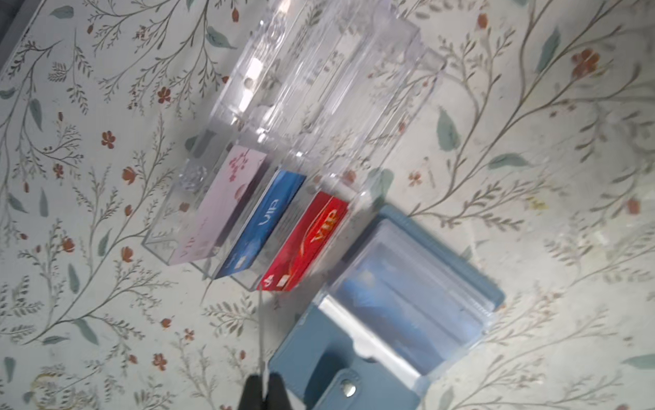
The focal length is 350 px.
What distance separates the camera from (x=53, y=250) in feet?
1.081

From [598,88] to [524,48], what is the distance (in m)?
0.052

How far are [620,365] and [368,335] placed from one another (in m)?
0.166

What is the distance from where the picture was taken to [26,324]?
0.343 m

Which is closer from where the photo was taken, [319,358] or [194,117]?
[319,358]

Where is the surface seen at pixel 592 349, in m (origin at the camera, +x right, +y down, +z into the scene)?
(0.179, 0.093, 0.285)

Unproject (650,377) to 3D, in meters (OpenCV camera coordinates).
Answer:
(0.211, 0.107, 0.283)

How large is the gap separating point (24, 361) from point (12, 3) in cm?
37.9

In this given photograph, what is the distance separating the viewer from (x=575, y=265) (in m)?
0.280

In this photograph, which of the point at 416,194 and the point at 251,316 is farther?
the point at 251,316

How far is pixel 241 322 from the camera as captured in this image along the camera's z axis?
0.314 meters

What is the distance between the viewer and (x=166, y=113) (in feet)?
0.986

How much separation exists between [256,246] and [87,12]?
0.901 feet

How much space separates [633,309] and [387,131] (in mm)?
196

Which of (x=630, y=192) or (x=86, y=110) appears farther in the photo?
(x=86, y=110)

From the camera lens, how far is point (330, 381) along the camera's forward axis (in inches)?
10.67

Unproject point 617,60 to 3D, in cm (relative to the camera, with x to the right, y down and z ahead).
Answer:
(18.3, -8.8, 26.4)

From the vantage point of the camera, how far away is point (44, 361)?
1.132 feet

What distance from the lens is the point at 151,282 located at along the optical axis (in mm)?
320

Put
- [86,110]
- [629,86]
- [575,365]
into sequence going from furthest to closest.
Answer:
1. [86,110]
2. [575,365]
3. [629,86]

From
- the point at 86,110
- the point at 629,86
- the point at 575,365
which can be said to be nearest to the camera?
the point at 629,86

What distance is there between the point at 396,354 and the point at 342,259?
77 millimetres

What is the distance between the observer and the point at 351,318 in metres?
0.283
